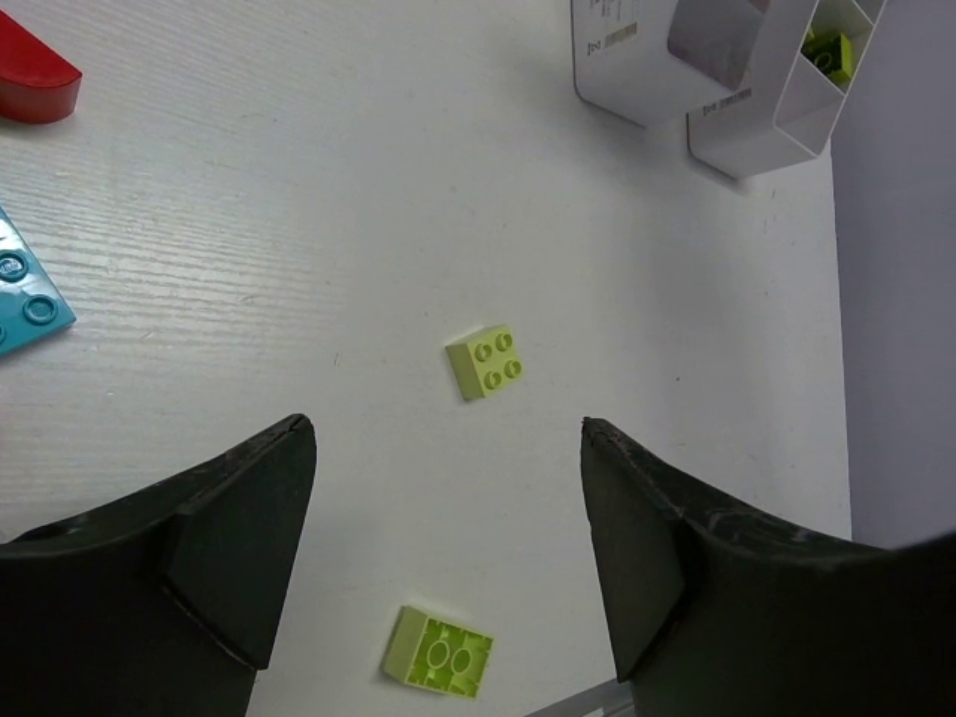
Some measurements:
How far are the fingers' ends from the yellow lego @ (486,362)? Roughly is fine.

roughly 17 cm

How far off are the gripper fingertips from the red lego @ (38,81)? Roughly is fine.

roughly 18 cm

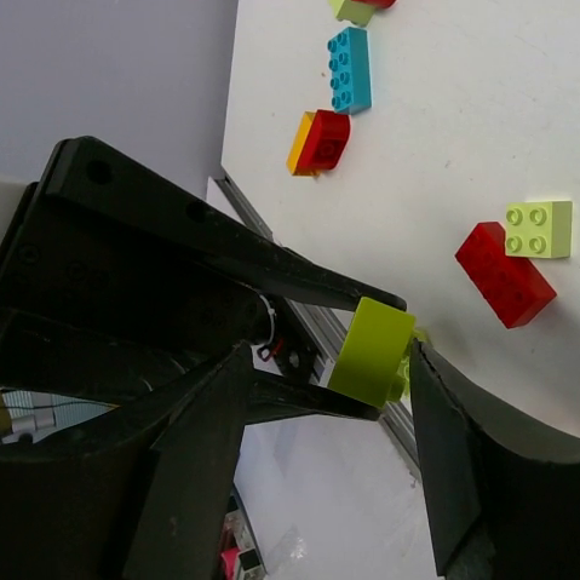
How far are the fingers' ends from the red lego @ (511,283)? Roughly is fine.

roughly 17 cm

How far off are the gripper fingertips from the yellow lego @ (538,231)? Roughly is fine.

roughly 17 cm

